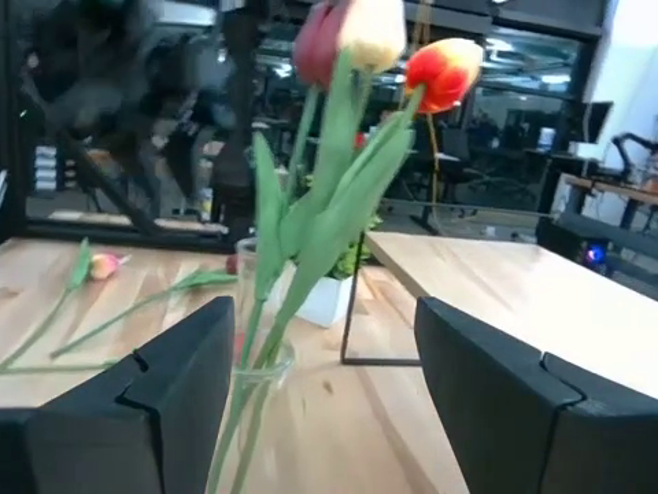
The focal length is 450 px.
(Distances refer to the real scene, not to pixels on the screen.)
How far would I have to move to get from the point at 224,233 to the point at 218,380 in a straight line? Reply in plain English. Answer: approx 69 cm
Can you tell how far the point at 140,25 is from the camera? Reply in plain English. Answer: Roughly 36 cm from the viewpoint.
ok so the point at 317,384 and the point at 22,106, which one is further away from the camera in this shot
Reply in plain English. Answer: That would be the point at 22,106.
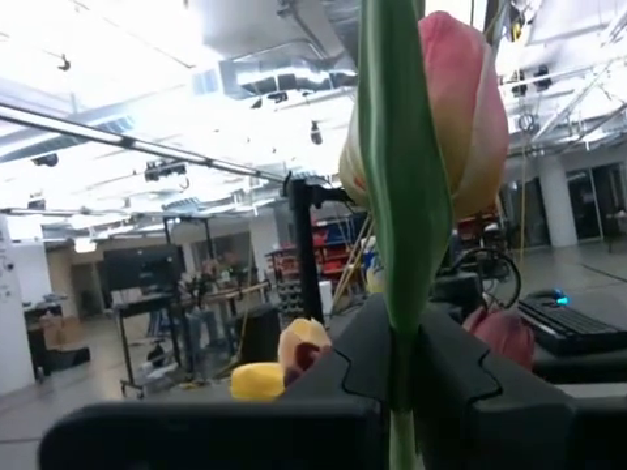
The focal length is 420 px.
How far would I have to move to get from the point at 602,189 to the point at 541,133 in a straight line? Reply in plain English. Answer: approx 94 cm
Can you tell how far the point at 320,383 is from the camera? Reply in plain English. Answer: Roughly 6 cm from the viewpoint.
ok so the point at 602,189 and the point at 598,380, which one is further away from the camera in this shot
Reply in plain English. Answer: That would be the point at 602,189.
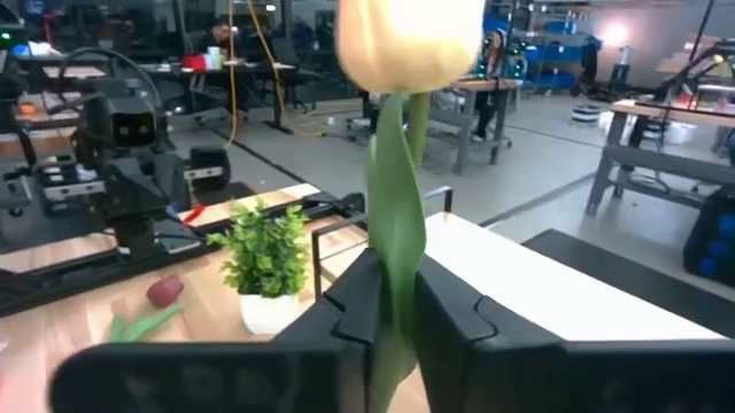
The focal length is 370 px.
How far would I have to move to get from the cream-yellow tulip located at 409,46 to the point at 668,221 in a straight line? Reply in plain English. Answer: approx 332 cm
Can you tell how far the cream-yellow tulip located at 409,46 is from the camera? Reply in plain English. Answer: Roughly 8 cm from the viewpoint.
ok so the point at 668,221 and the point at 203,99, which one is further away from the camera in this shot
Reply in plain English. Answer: That would be the point at 203,99.
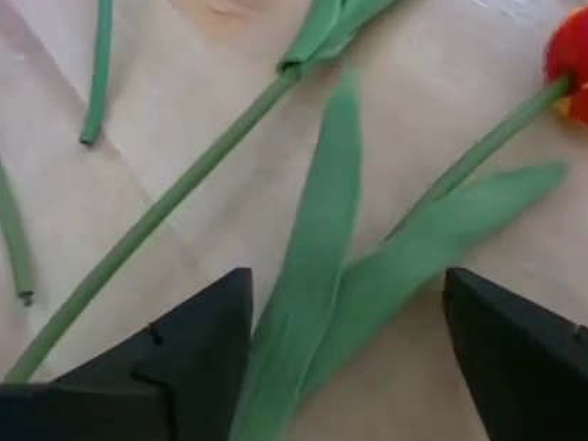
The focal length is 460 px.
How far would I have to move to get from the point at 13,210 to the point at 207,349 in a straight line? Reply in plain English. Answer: approx 9 cm
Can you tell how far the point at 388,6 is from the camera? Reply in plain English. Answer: Roughly 13 cm from the viewpoint.
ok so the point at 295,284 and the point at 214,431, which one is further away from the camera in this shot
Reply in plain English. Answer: That would be the point at 295,284.
